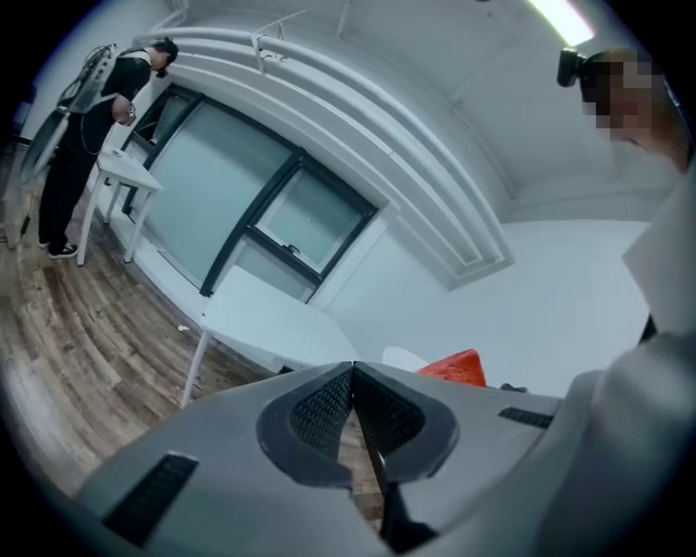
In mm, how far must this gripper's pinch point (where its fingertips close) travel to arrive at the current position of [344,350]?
797

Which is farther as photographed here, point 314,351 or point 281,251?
point 281,251

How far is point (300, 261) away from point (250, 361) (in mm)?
975

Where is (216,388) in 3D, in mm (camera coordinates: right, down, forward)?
(-846, 693, 756)

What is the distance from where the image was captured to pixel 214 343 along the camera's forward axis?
104.8 cm

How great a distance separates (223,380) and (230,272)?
77.3 centimetres

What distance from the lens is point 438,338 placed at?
4.145 feet

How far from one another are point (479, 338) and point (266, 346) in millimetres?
1317

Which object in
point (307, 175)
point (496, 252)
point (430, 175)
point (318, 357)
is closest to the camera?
point (318, 357)

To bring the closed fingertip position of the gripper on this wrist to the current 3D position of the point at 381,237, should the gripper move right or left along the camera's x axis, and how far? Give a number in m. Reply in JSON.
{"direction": "right", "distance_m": 0.235}

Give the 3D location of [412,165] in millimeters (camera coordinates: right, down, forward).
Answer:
(429, -788, 957)

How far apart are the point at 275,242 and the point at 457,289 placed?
1724mm

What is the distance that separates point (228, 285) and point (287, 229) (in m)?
0.934

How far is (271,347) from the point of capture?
481mm

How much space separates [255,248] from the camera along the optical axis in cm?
137.9

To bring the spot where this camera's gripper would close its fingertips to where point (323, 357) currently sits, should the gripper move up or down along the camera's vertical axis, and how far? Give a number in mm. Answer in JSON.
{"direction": "down", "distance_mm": 269}

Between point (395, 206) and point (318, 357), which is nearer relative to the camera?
point (318, 357)

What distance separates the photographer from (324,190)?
4.573ft

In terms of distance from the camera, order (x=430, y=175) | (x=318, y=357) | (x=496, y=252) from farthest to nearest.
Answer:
(x=496, y=252)
(x=430, y=175)
(x=318, y=357)

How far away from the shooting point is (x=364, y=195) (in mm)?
1371

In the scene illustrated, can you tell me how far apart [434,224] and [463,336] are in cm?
96.7

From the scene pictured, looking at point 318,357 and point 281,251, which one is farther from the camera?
point 281,251

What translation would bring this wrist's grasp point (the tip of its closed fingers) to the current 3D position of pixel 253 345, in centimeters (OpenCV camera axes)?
(-29.7, 14.3, 32.3)

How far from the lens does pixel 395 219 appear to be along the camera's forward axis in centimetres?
125.6

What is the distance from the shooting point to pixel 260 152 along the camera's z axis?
1.217m

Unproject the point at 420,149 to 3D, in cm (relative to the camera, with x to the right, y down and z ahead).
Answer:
(46.0, -86.0, 86.4)

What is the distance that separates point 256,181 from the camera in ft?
4.135
